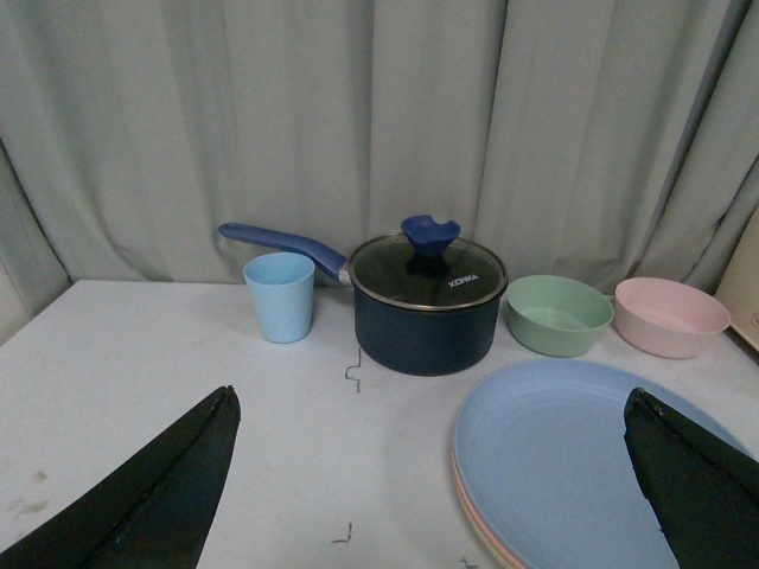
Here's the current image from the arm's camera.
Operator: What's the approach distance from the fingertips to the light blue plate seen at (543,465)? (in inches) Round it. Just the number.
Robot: 7
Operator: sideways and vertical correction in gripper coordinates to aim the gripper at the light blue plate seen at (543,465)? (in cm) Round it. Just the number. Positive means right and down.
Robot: [13, 25]
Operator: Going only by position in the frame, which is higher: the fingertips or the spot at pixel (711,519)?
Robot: the fingertips
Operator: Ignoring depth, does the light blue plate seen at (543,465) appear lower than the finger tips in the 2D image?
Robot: yes
